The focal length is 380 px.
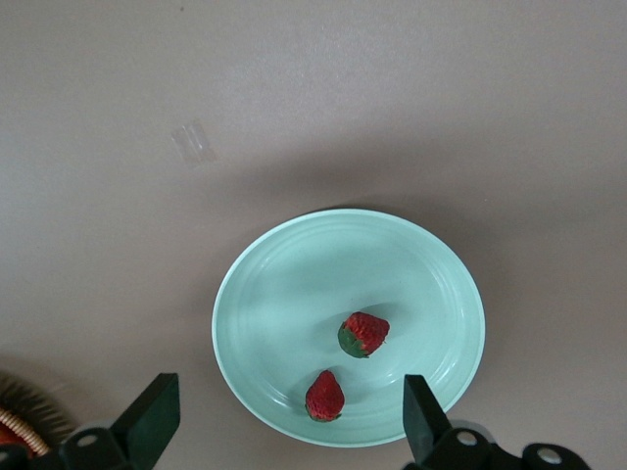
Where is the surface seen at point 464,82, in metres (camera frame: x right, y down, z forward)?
(0.096, -0.101, 0.244)

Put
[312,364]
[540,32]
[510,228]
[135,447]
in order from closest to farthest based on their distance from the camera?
1. [135,447]
2. [540,32]
3. [510,228]
4. [312,364]

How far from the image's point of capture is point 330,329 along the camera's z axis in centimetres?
29.9

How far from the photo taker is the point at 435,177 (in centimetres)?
26.3

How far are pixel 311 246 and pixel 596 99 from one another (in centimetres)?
21.1

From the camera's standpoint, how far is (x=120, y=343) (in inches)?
12.30

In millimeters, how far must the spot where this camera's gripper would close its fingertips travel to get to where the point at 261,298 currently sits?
131

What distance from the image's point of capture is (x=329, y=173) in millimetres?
265

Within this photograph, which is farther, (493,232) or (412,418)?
(493,232)

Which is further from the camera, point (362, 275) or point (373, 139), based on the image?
point (362, 275)

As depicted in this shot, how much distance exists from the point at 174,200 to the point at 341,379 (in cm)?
19.3

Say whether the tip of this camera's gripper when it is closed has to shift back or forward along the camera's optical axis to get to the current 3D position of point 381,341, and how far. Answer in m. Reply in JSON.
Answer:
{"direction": "forward", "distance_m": 0.109}

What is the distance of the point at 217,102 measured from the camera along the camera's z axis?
25.3 cm

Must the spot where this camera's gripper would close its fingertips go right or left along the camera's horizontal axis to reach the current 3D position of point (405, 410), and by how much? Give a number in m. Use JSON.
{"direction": "right", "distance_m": 0.045}

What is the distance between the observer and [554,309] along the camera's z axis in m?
0.290

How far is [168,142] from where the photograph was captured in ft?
0.859

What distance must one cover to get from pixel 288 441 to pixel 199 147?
0.858 ft

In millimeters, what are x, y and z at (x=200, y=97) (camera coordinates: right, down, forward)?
(-77, -95, 252)

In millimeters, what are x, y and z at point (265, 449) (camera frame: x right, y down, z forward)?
(-46, 191, 341)

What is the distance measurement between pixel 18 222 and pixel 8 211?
0.010 meters

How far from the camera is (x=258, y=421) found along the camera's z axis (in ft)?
1.089

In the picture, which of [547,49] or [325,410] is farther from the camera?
[325,410]

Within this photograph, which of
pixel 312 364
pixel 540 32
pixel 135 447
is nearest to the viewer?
pixel 135 447

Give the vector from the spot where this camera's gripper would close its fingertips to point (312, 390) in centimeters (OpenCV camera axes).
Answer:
(0.7, 5.8, 13.6)

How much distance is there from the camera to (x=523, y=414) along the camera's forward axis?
12.60 inches

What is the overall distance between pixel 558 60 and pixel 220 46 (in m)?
0.215

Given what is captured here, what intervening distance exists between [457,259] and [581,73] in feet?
0.465
